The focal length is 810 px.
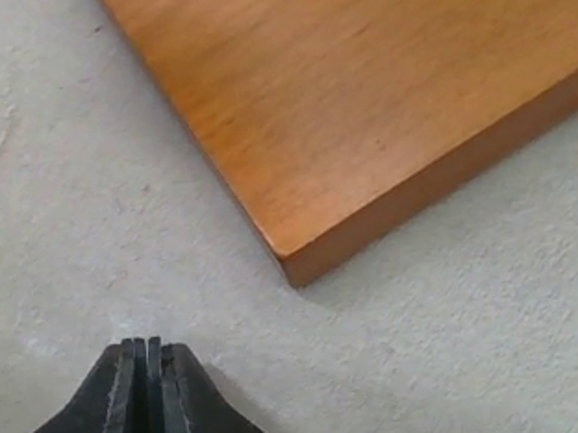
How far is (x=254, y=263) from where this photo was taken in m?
0.16

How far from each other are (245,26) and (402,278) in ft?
0.18

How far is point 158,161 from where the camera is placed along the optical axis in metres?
0.17

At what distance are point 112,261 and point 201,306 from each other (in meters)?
0.02

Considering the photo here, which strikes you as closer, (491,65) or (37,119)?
(491,65)

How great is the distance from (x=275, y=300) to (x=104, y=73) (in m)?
0.07

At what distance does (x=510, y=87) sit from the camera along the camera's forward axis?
14.2 cm

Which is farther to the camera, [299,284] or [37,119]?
[37,119]

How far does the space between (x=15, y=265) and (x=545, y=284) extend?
0.10 m

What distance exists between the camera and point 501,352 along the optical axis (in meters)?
0.14

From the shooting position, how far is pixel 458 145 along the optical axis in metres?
0.14

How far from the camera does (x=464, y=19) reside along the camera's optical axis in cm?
14.8

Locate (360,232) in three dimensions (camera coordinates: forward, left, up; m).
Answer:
(0.146, -0.012, -0.003)

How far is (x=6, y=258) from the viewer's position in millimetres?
165

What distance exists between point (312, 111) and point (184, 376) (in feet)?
0.17

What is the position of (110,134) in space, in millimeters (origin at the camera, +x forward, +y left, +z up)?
(173, 40, 18)

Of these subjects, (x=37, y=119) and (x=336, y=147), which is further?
(x=37, y=119)

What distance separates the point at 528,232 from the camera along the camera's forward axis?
0.15 meters

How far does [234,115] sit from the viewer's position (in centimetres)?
14.7

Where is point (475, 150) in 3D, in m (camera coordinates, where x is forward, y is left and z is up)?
(0.146, -0.031, 0.011)

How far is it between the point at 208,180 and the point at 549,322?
6.9 cm
